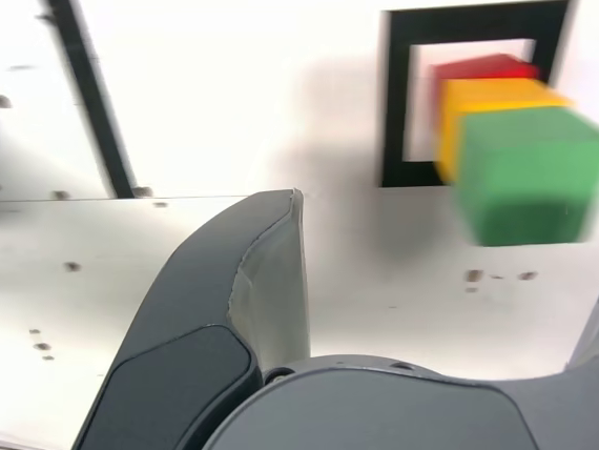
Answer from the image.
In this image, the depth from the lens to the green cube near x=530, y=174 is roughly 5.5 inches.
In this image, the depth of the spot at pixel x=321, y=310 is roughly 13.4 inches.
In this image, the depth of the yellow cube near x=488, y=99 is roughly 6.9 inches.
